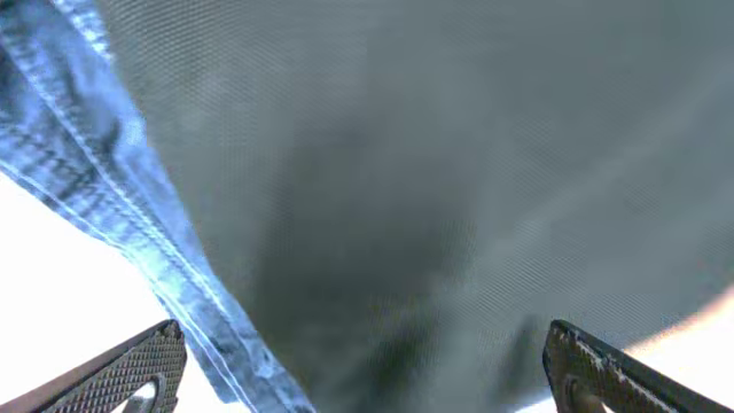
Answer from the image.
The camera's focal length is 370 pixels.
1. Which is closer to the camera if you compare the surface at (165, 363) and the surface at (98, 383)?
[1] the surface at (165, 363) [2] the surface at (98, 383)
[2]
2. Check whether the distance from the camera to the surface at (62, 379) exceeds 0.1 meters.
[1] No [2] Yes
[1]
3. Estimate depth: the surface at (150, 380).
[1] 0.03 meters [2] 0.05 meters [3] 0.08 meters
[3]
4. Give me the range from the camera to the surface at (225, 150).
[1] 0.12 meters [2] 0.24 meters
[1]
